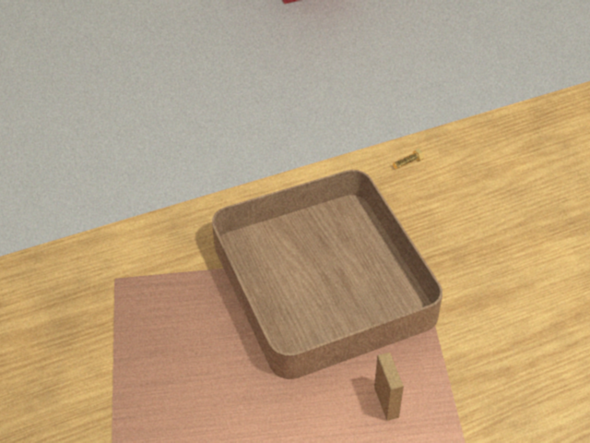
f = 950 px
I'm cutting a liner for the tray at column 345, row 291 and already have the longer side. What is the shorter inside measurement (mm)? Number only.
167

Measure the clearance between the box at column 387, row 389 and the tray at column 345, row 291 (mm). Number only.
36

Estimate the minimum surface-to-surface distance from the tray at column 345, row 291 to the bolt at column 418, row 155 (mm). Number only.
55

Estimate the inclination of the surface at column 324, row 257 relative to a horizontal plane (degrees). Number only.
0

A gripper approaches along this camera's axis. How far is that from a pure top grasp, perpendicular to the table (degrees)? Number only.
42

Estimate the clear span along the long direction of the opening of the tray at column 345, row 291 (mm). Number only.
185

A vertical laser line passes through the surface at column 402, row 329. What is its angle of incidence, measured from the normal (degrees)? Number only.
90

